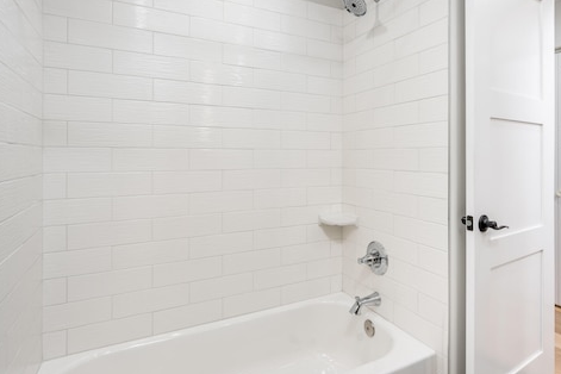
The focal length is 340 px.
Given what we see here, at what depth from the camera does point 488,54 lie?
1.27 metres

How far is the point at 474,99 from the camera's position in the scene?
1234mm

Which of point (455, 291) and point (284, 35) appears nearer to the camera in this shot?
point (455, 291)

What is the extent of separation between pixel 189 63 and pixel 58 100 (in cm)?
59

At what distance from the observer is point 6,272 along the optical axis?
1.11 m

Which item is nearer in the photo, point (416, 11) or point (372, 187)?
point (416, 11)

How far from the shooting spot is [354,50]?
2020 millimetres

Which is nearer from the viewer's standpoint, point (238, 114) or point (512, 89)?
point (512, 89)

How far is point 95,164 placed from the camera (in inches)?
64.4

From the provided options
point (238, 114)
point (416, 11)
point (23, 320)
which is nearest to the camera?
point (23, 320)

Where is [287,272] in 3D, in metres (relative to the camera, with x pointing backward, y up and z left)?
(-2.03, -0.51, -0.05)

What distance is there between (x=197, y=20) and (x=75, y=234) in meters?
1.17

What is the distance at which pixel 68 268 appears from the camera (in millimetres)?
1612

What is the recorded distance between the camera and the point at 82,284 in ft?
5.36

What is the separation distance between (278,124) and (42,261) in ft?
4.16

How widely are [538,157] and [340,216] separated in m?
1.09

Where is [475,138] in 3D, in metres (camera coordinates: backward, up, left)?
(-1.24, 0.19, -0.77)

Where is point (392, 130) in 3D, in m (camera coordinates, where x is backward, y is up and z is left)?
(-1.71, 0.30, -0.59)

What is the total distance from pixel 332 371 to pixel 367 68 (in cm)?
173

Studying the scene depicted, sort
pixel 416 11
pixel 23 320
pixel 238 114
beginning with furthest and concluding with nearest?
pixel 238 114
pixel 416 11
pixel 23 320

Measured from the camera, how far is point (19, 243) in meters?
1.24

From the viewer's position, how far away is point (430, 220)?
1.48 metres

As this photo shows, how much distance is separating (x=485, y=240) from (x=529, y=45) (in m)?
0.94
